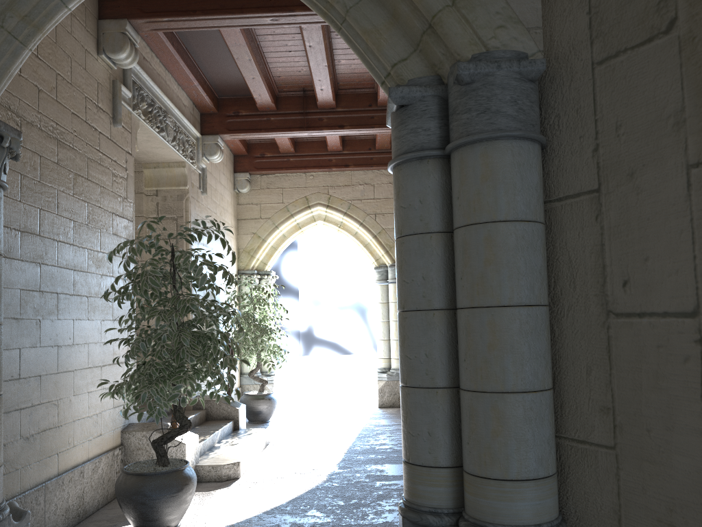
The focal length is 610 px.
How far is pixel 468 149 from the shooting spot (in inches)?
67.2

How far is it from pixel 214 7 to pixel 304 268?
585cm

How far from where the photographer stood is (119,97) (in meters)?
3.93

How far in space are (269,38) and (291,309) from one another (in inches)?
200

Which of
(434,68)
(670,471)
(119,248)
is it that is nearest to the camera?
(670,471)

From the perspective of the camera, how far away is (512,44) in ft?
5.62

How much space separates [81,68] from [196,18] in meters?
0.76

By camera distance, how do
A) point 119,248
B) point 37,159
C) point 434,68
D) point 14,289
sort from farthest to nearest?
point 119,248 → point 37,159 → point 14,289 → point 434,68

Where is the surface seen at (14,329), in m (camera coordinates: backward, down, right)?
(-2.76, 0.17, -1.53)

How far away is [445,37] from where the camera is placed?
1.73m

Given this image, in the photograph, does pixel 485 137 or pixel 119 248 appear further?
pixel 119 248

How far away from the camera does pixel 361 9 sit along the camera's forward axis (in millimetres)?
1899

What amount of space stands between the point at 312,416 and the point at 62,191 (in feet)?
14.1

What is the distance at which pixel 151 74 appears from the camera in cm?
467

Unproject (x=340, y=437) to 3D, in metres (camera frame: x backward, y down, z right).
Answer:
(-5.54, 1.33, -0.10)

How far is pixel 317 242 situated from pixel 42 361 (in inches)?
261

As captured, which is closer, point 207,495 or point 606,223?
point 606,223

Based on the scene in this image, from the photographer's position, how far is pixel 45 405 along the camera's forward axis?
2.99 meters

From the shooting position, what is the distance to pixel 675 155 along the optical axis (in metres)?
1.42

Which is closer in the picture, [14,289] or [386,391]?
[14,289]

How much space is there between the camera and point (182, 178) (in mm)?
5527

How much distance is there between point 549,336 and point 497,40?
85 cm

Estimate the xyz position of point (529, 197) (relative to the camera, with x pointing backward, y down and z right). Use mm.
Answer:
(-1673, -260, 492)
